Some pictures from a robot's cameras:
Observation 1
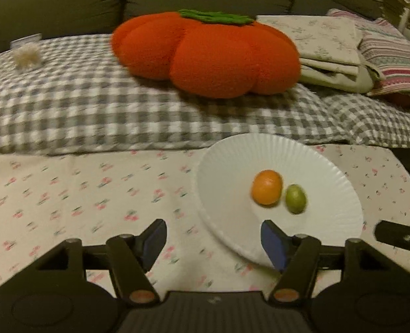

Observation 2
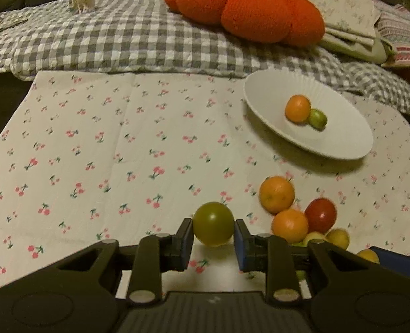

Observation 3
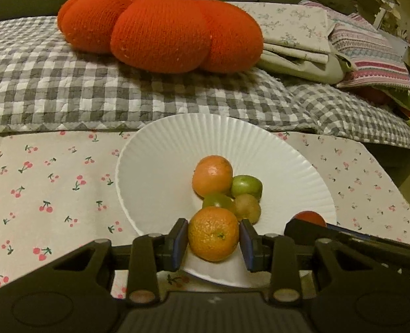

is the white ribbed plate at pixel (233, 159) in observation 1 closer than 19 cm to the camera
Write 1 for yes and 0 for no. 0
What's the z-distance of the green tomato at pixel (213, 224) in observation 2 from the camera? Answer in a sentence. The z-distance from the camera to the green tomato at pixel (213, 224) in observation 2 is 14.4 cm.
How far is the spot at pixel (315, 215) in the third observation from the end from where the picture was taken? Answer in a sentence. The depth of the spot at pixel (315, 215) in the third observation from the end is 28.3 cm.
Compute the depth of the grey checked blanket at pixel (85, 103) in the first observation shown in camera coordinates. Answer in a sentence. The estimated depth of the grey checked blanket at pixel (85, 103) in the first observation shown from the camera is 32.2 cm.
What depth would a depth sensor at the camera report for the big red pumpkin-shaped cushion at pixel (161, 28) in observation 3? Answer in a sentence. The big red pumpkin-shaped cushion at pixel (161, 28) in observation 3 is at a depth of 25.2 cm.
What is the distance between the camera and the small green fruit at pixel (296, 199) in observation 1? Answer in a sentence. The depth of the small green fruit at pixel (296, 199) in observation 1 is 28.1 cm.
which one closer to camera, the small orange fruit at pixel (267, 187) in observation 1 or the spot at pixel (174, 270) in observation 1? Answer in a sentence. Looking at the small orange fruit at pixel (267, 187) in observation 1 and the spot at pixel (174, 270) in observation 1, what sits nearer the lens is the spot at pixel (174, 270) in observation 1.
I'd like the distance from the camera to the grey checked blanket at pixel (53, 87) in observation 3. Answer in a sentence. The estimated depth of the grey checked blanket at pixel (53, 87) in observation 3 from the camera is 24.9 cm.
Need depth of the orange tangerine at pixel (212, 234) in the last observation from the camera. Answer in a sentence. The scene depth at the orange tangerine at pixel (212, 234) in the last observation is 14.5 cm.
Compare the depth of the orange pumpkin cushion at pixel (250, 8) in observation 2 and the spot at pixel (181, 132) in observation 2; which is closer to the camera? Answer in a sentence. Out of the orange pumpkin cushion at pixel (250, 8) in observation 2 and the spot at pixel (181, 132) in observation 2, closest to the camera is the spot at pixel (181, 132) in observation 2.
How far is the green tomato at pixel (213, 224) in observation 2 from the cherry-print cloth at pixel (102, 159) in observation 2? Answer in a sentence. A straight line from the green tomato at pixel (213, 224) in observation 2 to the cherry-print cloth at pixel (102, 159) in observation 2 would be 16.7 cm long.
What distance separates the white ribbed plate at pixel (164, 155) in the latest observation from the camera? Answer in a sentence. From the lens, the white ribbed plate at pixel (164, 155) in the latest observation is about 24.0 cm away.
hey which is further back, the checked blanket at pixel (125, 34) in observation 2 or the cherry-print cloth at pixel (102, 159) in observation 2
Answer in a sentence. Seen from the camera, of the checked blanket at pixel (125, 34) in observation 2 and the cherry-print cloth at pixel (102, 159) in observation 2 the further one is the checked blanket.
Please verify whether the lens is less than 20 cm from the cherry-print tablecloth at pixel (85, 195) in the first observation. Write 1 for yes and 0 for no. 0
